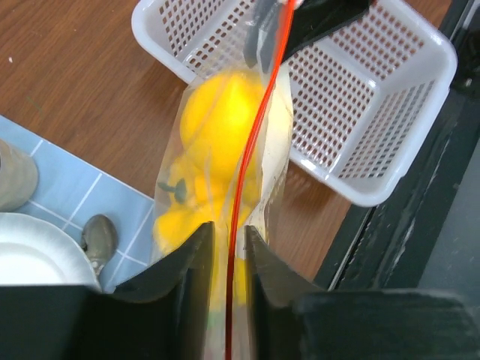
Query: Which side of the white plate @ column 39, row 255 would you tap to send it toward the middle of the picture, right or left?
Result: left
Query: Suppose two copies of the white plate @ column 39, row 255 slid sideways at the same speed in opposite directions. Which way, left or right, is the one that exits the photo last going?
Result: right
